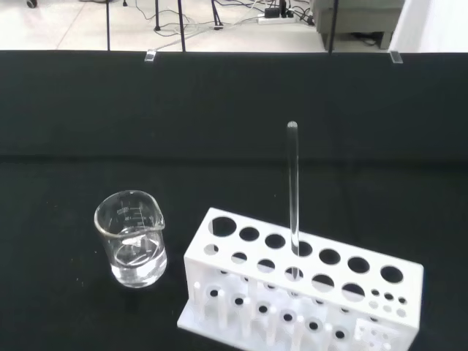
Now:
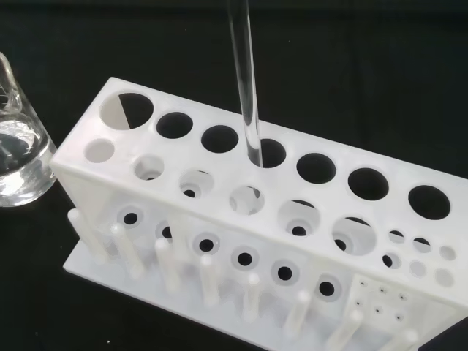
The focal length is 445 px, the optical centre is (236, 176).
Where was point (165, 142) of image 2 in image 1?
[245, 243]
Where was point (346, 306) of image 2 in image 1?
[352, 343]
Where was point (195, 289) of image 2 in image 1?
[259, 336]
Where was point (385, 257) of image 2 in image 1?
[369, 303]
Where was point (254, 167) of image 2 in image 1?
[295, 256]
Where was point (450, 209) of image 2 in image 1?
[402, 278]
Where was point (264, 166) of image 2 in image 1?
[300, 256]
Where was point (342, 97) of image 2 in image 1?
[341, 215]
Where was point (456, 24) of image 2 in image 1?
[412, 167]
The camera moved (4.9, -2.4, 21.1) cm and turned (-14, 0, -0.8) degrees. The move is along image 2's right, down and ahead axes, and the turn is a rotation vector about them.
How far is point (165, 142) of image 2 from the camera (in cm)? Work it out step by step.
Match in image 1: (245, 243)
Lens distortion: small
Corrected for the turn = (245, 243) rotated by (14, 0, 0.8) degrees = (245, 134)
Parallax in x = 245 − 165 = 80 px
Pixels from centre = 245 − 236 = 9 px
Depth = (focal length × move right − pixels from centre × move ahead) / parallax = (445 × 4.9 − 9 × 21.1) / 80 = (2180.5 − 189.9) / 80 = 1990.6 / 80 = 24.9 cm
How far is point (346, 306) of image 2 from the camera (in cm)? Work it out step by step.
Match in image 1: (352, 343)
Lens distortion: small
Corrected for the turn = (352, 343) rotated by (14, 0, 0.8) degrees = (344, 229)
Parallax in y = 229 − 306 = -77 px
Pixels from centre = 229 − 176 = 53 px
Depth = (focal length × move down − pixels from centre × move ahead) / parallax = (445 × (-2.4) − 53 × 21.1) / (-77) = (-1068 − 1118.3) / (-77) = -2186.3 / (-77) = 28.4 cm
